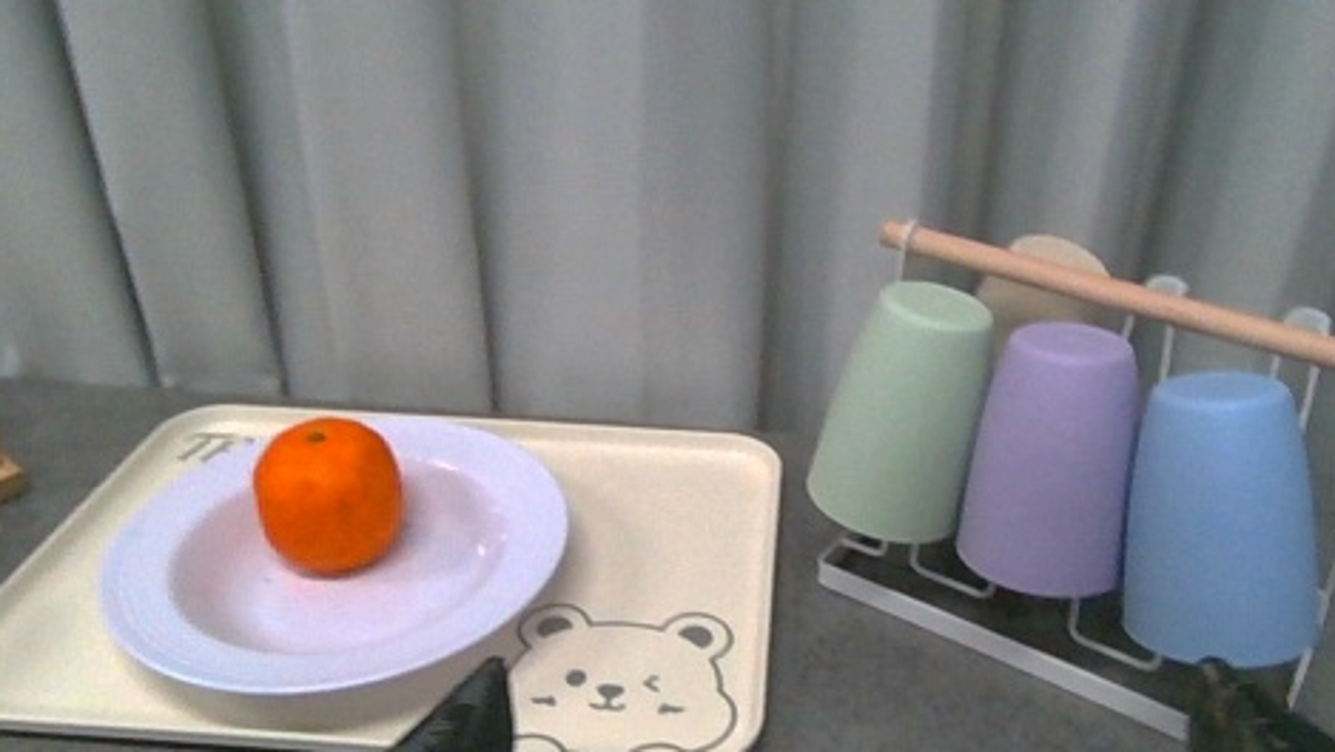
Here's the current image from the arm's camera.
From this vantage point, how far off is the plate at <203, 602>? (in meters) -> Roughly 0.570m from the viewpoint.
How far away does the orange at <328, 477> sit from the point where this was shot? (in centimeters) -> It's roughly 56.0cm from the lens.
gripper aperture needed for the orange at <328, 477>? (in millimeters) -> roughly 71mm
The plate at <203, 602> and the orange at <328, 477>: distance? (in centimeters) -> Somewhere around 9.3cm.
